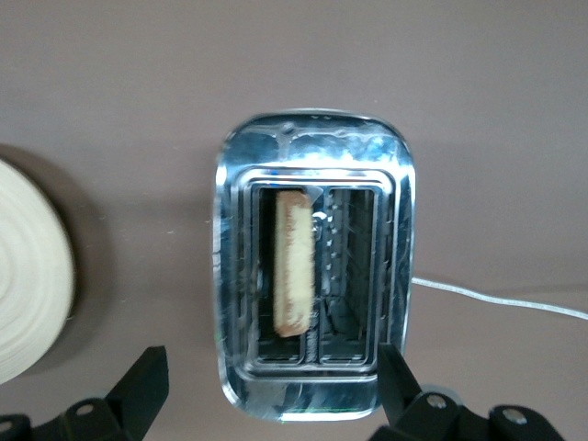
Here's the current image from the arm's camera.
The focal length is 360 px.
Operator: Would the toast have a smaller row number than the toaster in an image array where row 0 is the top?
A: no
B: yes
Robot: B
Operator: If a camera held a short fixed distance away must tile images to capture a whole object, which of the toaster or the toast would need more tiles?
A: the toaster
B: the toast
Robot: A
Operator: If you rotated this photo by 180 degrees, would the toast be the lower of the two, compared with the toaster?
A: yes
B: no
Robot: A
